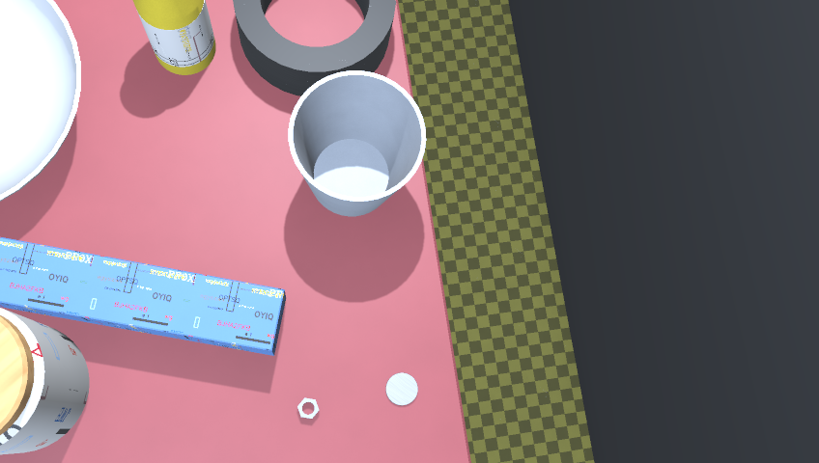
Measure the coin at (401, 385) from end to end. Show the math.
Physical size ≈ 2.2 cm
Edge pixels: (401, 372), (401, 404)
Size in pixels = 404 - 372 = 32 px
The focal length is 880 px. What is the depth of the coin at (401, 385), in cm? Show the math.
Depth = focal length * physical size / size in pixels = 880 * 2.2 / 32 = 60.5 cm
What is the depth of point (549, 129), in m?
1.349
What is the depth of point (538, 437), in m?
1.327
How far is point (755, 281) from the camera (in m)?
0.802
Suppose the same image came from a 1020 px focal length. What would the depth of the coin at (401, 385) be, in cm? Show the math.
Depth = focal length * physical size / size in pixels = 1020 * 2.2 / 32 = 70.1 cm
